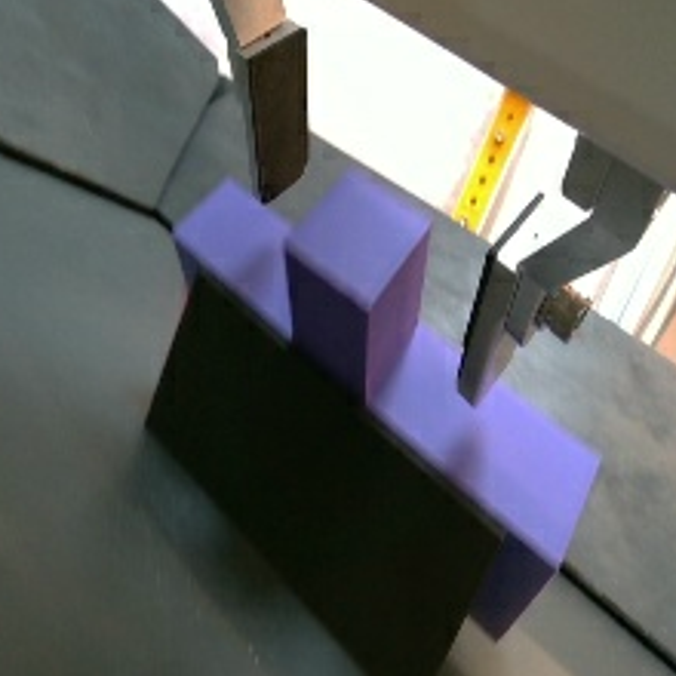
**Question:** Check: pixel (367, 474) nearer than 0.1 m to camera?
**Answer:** nope

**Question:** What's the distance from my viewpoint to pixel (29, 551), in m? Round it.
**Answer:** 0.11 m

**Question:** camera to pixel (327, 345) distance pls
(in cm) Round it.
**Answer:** 14 cm

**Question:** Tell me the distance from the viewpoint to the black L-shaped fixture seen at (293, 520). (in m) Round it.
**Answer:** 0.15 m

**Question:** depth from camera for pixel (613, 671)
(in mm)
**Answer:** 241 mm

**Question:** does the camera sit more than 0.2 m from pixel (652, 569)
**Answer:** yep

